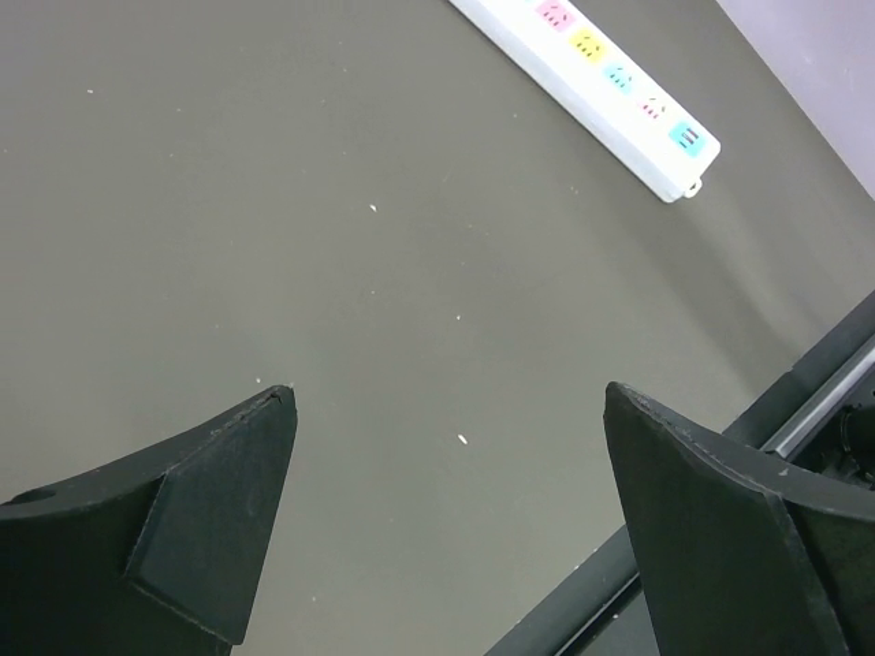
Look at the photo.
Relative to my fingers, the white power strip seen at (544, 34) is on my right.
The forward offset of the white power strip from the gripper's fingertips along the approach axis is 43.4 centimeters.
